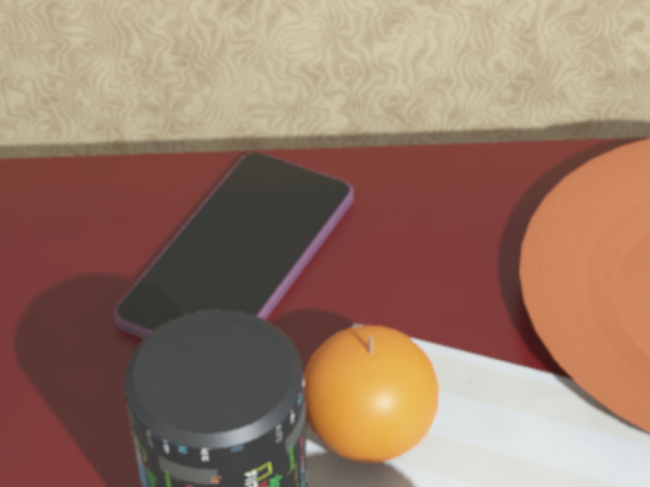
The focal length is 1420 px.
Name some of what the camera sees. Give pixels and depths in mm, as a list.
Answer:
- phone (240, 245): 777 mm
- can (220, 444): 559 mm

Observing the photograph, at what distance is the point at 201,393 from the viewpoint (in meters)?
0.573

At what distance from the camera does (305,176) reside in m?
0.816

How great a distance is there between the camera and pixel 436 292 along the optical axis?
2.498 feet

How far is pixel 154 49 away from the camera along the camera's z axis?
0.920 m

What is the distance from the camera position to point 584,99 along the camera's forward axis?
3.155ft

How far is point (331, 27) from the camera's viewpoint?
0.913m

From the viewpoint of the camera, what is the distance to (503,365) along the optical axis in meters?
0.725

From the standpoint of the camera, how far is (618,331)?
732 mm

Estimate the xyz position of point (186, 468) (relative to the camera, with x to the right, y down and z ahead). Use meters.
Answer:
(-0.056, 0.091, 0.571)
